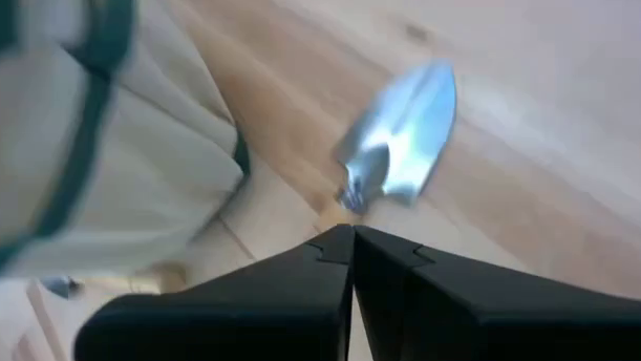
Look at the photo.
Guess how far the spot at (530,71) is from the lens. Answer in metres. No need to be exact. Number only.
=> 0.15
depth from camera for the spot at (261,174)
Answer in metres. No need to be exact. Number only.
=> 0.20
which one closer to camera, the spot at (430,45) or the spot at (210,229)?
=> spot at (430,45)
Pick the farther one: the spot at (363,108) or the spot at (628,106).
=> spot at (363,108)
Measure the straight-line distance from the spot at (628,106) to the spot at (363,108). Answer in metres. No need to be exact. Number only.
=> 0.11
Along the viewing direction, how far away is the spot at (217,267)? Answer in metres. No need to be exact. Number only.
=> 0.20
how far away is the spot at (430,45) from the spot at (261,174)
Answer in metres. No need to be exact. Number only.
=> 0.11
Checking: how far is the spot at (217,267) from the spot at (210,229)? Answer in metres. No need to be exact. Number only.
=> 0.02
